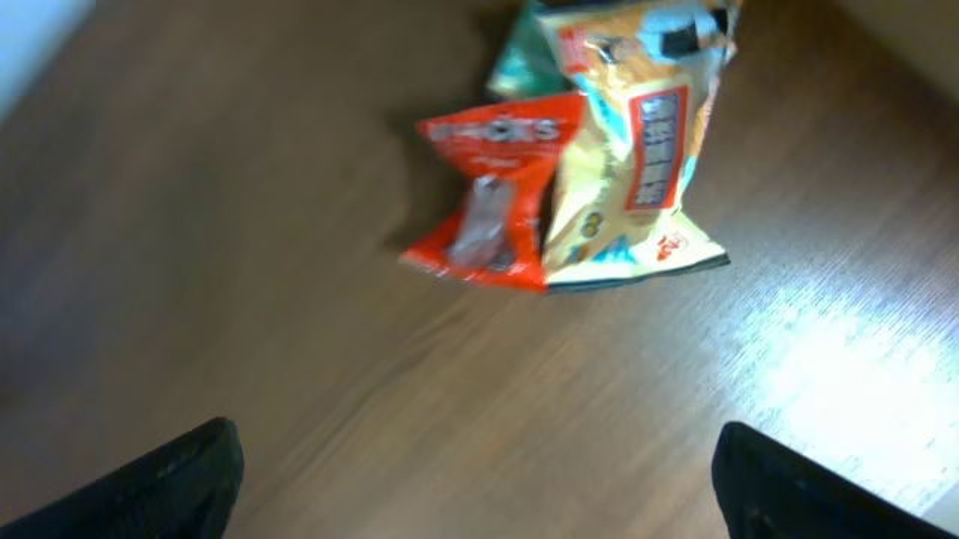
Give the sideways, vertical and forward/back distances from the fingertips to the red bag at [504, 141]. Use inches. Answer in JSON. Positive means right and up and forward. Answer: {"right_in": 0.7, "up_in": 0.4, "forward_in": 10.9}
